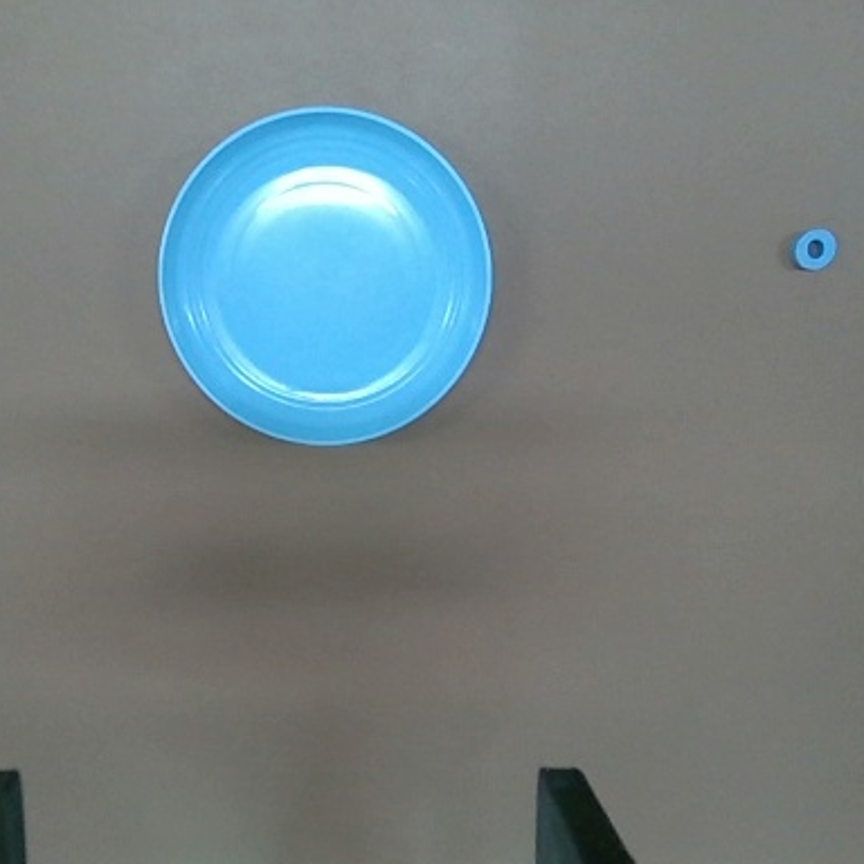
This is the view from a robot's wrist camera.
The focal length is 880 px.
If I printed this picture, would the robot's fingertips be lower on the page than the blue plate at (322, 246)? Yes.
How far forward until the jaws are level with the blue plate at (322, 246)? 38.2 cm.
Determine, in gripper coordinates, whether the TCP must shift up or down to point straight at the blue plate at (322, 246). Up.
